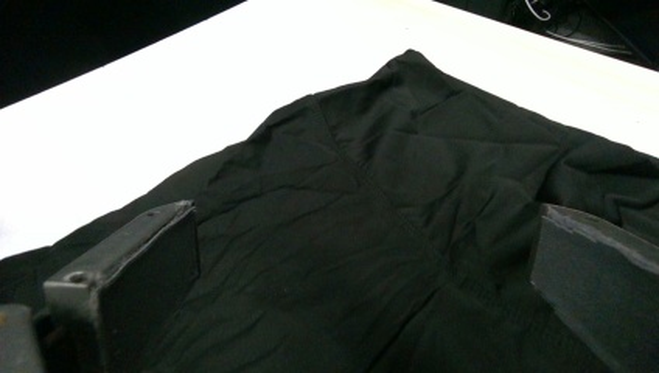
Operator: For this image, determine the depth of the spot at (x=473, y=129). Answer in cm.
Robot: 22.5
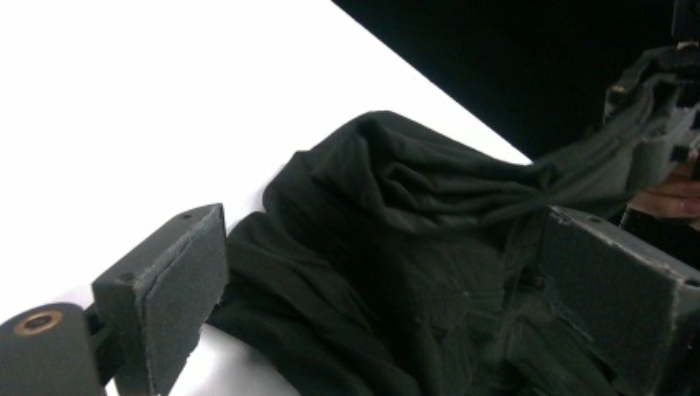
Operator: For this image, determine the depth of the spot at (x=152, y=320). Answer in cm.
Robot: 6.1
